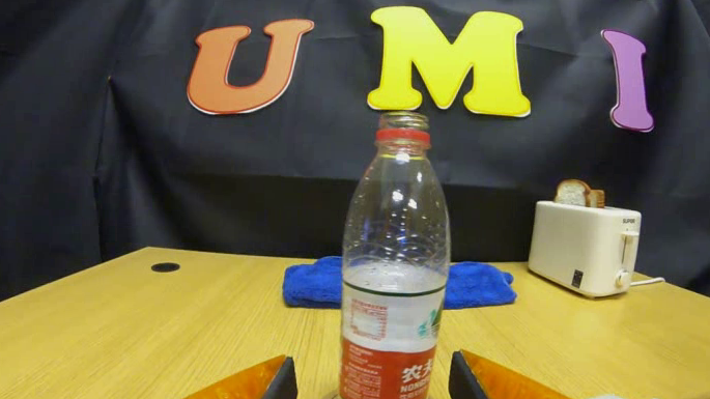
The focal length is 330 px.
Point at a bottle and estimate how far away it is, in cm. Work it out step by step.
Pixel: (396, 226)
Edge pixels: (342, 273), (447, 276)
Apparent size = √((447 - 342)² + (276 - 273)²) = 105 px
True size ≈ 5.3 cm
Depth = focal length · true size / apparent size = 330 · 5.3 / 105 = 16.7 cm
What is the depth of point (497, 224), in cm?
62.9
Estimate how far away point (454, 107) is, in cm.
58.9
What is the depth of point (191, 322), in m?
0.298
